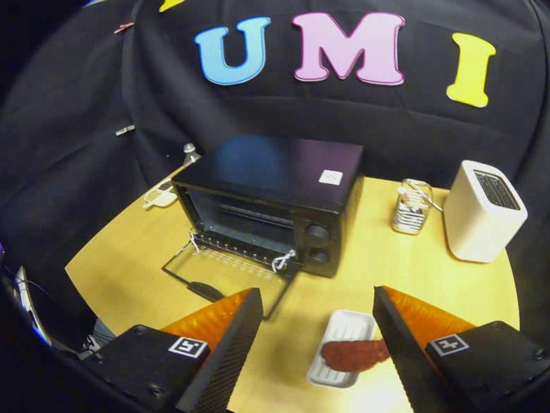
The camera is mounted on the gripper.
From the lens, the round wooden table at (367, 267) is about 40.5 centimeters away.
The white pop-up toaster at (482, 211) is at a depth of 27.6 centimeters.
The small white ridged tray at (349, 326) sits 28.9 centimeters from the camera.
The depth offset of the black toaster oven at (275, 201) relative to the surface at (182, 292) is -10.1 centimeters.
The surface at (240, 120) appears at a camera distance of 86.8 centimeters.
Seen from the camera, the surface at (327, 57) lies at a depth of 57.4 centimeters.
